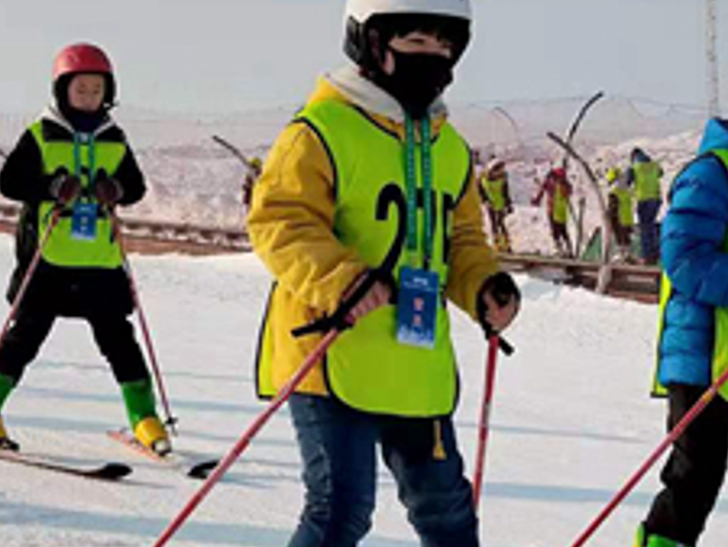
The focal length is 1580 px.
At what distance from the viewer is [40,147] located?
8011 mm

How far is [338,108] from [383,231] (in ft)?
1.08

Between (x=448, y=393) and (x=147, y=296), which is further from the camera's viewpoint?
(x=147, y=296)

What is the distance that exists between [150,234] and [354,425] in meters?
26.7

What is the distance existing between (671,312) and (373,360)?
1.35 meters

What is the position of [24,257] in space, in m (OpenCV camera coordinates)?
(-1.84, -0.09, 8.45)

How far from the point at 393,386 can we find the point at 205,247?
24004 millimetres

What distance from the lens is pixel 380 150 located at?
397cm

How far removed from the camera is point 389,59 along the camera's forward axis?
13.1 feet

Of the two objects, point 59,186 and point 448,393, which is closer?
point 448,393

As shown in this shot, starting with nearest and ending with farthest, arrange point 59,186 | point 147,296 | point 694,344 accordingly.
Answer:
point 694,344 → point 59,186 → point 147,296

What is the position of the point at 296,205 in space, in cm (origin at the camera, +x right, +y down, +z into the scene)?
(-17, -17, 388)

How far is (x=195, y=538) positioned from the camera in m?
6.27

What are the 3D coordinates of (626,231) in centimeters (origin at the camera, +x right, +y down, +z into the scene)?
(488, -79, 3006)

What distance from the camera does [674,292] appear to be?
4882 mm

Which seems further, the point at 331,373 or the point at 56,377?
the point at 56,377

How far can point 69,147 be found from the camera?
8.08 meters

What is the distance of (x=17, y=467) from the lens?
7624mm

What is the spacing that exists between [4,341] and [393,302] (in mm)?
4551

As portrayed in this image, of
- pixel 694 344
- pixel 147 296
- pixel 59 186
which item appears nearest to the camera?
pixel 694 344

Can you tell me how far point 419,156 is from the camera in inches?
160

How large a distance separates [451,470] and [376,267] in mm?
562

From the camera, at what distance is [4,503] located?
6.74 m
